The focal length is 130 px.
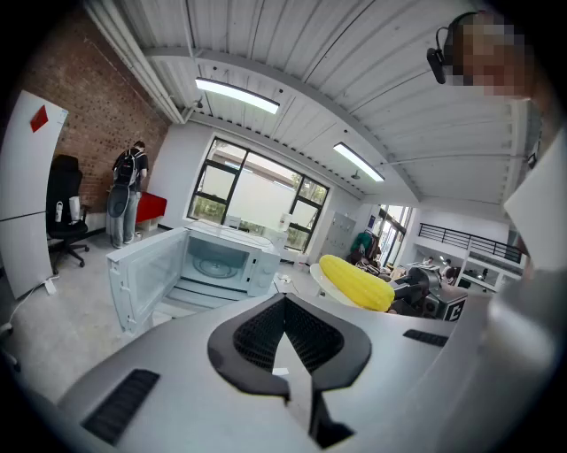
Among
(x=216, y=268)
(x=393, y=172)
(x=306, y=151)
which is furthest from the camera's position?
(x=306, y=151)

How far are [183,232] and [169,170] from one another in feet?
11.026

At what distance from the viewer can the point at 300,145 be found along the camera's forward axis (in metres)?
2.813

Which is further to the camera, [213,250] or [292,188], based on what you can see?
[292,188]

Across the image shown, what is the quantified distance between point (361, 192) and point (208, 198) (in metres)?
4.626

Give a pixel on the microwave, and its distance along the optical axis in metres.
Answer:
(221, 259), 0.769 metres

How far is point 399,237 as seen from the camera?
551.3 centimetres

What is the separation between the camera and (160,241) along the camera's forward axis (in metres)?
0.311

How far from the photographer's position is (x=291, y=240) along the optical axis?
415.0 cm

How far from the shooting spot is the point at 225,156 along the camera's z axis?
3.089 meters

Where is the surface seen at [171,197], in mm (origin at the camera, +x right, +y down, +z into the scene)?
(-2664, -742, 2607)

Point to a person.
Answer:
(131,211)

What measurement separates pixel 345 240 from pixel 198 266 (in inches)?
154.63

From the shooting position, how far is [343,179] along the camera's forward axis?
3715 mm

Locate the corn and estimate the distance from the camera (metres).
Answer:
[356,281], 0.193 metres

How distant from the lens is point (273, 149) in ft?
9.906

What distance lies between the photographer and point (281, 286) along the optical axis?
95.91 inches

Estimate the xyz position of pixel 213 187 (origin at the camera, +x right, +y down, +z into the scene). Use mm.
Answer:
(-1816, -1081, 3153)

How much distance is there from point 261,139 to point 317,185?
2.084 m

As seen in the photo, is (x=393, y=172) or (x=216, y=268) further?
(x=393, y=172)
